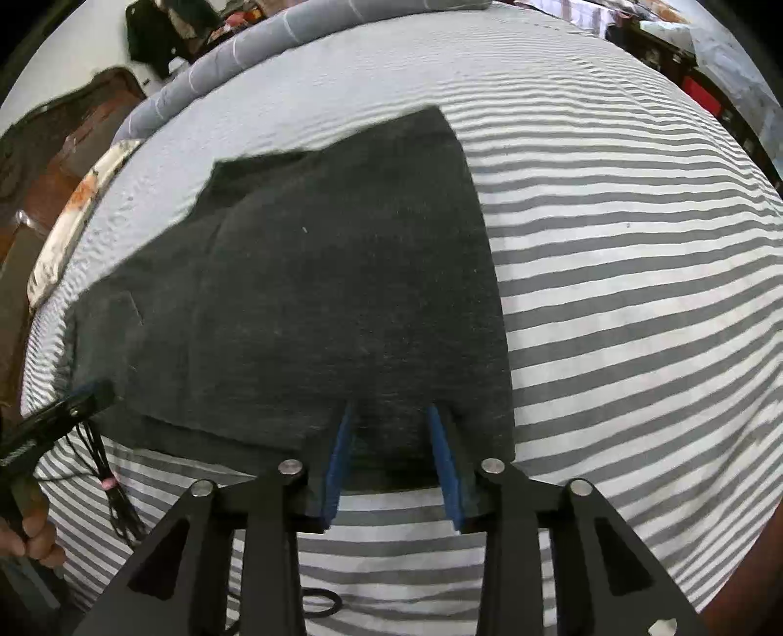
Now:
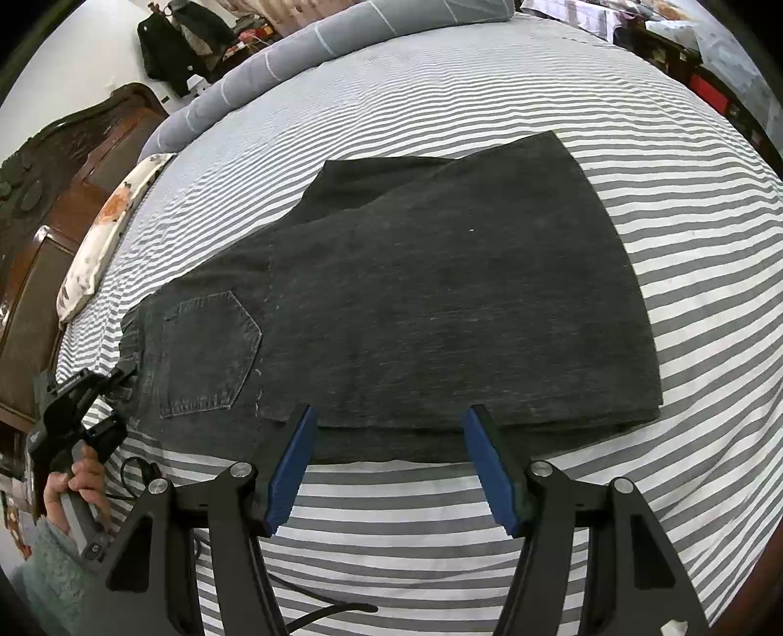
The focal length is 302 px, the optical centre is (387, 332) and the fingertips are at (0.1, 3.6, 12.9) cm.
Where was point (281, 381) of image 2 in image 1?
[145, 379]
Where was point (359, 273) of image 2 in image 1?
[202, 277]
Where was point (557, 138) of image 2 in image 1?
[441, 113]
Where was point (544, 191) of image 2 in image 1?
[395, 176]
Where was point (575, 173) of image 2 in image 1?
[448, 151]
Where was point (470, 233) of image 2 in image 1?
[301, 231]
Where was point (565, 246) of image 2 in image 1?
[396, 243]
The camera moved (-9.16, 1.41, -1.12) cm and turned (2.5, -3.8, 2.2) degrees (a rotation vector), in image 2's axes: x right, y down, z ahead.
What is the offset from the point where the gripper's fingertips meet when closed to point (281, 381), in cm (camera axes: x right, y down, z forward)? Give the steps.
Same point in image 1: (145, 379)
Lens distortion: too large to triangulate
Depth by eye ≈ 17.8 cm
Right of the camera ≈ -6.6 cm
Down from the camera ≈ 3.0 cm
From the fingertips = (right, down, depth) − fingertips = (-6.6, 3.0, 17.8) − (0.1, 3.6, 12.9) = (-6.7, -0.6, 4.9) cm
Would the fingertips close on that exact spot? no
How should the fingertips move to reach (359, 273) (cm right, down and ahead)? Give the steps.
Same point in image 1: (202, 277)
Lens distortion: too large to triangulate
Depth by eye ≈ 18.8 cm
Right of the camera = (x − centre x) × depth ÷ focal length = (359 − 387) × 18.8 ÷ 302 = -1.7 cm
Down from the camera = (y − centre y) × depth ÷ focal length = (273 − 332) × 18.8 ÷ 302 = -3.7 cm
From the fingertips = (right, down, depth) − fingertips = (-1.7, -3.7, 18.8) − (0.1, 3.6, 12.9) = (-1.8, -7.3, 5.9) cm
Would the fingertips close on that exact spot? no
